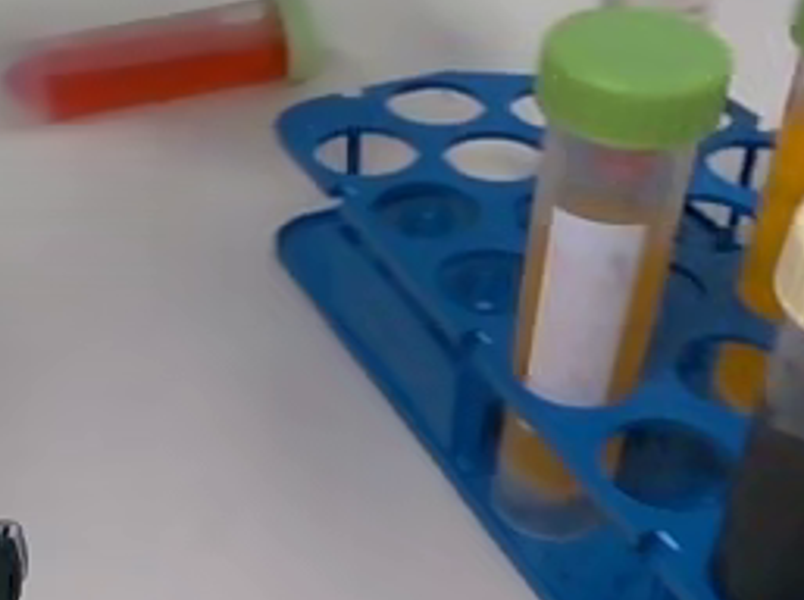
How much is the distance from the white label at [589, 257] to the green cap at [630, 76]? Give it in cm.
4
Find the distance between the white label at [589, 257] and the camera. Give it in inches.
9
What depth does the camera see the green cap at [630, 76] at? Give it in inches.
9
